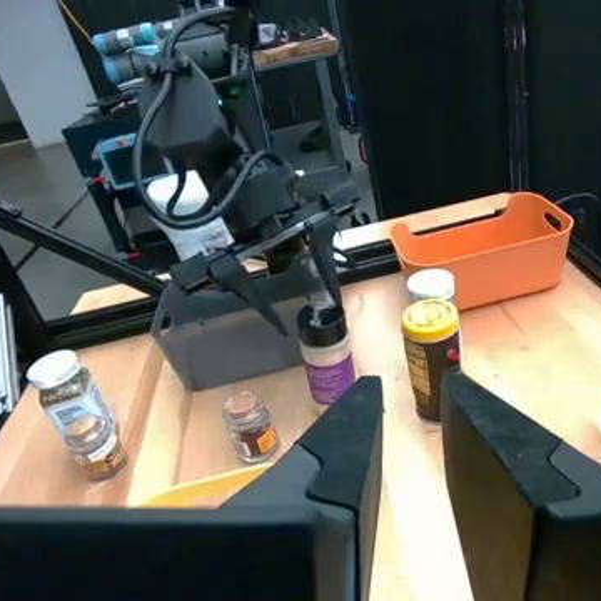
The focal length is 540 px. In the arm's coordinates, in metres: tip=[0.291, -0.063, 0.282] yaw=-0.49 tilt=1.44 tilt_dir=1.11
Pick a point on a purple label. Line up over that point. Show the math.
Purple label: pixel (324, 361)
Going straight down, the gripper lands: below the image
Error right in the image ≈ -0.087 m
Error up in the image ≈ 0.313 m
Image right, in the arm's axes = (cos(yaw), sin(yaw)) = (cos(-0.49), sin(-0.49)) = (0.882, -0.471)
Image up, in the arm's axes = (-sin(yaw), cos(yaw)) = (0.471, 0.882)
Move = error right × image right + error up × image up = -0.087 × (0.882, -0.471) + 0.313 × (0.471, 0.882) = (0.071, 0.317) m
New position = tip + move = (0.291, -0.063) + (0.071, 0.317) = (0.362, 0.254) m
Distance to move = √(0.071² + 0.317²) = 0.325 m
Already lined up (within 0.02 m)? 0.325 ≥ 0.02, so no
